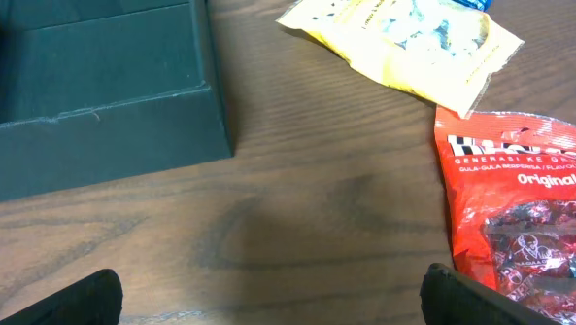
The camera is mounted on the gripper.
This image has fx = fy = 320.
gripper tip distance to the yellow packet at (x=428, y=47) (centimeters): 22
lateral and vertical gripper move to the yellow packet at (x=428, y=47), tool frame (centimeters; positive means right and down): (12, -6)
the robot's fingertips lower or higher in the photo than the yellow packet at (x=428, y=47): lower
